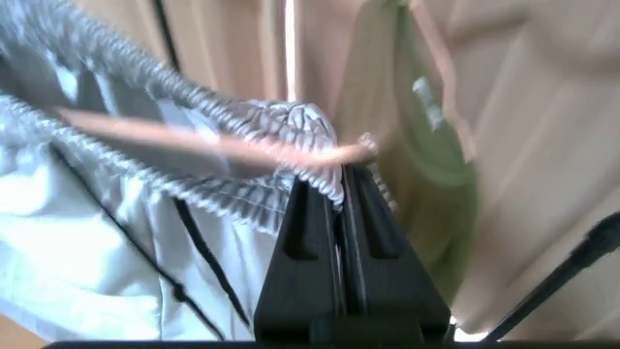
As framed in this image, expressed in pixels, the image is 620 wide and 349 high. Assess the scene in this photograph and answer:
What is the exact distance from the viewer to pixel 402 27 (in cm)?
36.6

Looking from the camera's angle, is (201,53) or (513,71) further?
(201,53)

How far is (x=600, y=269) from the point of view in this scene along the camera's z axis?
2.164 ft

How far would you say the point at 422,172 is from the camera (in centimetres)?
33.3

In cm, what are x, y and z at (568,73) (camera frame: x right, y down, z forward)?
(38.4, -15.4, 46.8)

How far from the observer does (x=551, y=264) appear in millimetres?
704

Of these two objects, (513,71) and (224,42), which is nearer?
(513,71)

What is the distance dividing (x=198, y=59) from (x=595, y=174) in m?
0.842

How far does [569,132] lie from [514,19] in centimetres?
21.4

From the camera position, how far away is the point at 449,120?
30.2 centimetres

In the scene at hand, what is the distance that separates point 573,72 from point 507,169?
202 mm

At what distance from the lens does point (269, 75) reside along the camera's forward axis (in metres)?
0.726

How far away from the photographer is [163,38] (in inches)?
30.31

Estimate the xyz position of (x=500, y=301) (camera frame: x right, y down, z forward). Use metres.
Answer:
(0.527, 0.345, 0.873)

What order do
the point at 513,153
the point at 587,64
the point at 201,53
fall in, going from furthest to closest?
the point at 201,53 > the point at 513,153 > the point at 587,64

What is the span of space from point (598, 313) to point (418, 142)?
774 mm

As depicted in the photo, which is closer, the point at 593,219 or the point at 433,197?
the point at 433,197

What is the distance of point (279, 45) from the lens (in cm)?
65.0

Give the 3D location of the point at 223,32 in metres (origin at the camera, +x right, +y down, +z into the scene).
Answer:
(-0.191, -0.318, 0.696)

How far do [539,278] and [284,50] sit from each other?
0.789 metres

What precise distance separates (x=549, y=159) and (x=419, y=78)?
0.384 m

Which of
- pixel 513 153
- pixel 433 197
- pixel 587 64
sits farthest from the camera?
pixel 513 153

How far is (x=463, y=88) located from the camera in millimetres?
545
